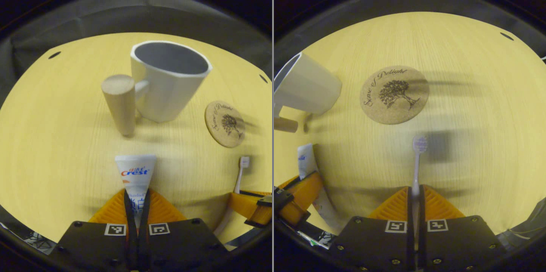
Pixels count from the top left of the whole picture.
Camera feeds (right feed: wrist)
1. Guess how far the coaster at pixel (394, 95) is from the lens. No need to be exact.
15 cm
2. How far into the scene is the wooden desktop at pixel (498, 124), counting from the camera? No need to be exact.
13 cm
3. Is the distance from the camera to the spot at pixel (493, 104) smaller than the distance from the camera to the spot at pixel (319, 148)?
yes
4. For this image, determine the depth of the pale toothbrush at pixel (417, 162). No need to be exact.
14 cm
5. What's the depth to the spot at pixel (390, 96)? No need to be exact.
15 cm
